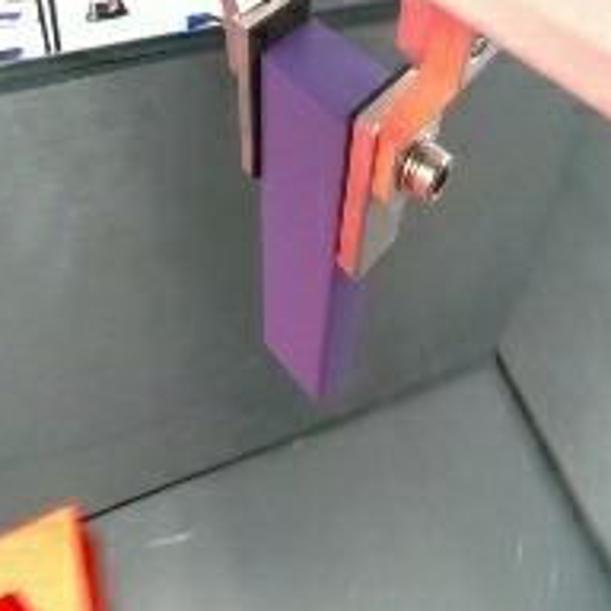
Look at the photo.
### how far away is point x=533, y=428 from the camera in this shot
40.3 cm.

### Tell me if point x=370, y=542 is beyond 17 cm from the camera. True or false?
True.

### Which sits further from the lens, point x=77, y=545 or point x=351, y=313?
Point x=77, y=545.

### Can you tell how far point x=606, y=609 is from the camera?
34.5 cm.

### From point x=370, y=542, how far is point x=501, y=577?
9.0 cm.

